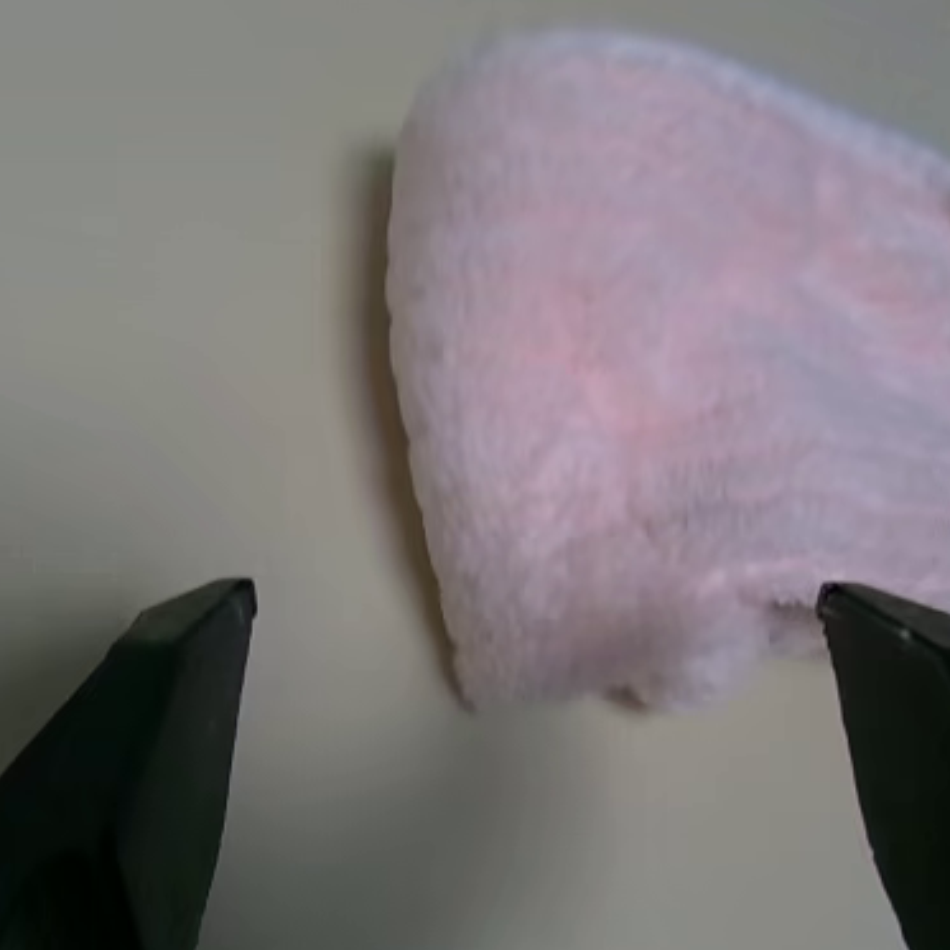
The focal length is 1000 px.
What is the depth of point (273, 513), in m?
0.173
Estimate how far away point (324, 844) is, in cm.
15.4
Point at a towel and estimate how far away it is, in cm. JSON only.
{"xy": [714, 472], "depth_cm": 17.6}
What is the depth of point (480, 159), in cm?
18.2
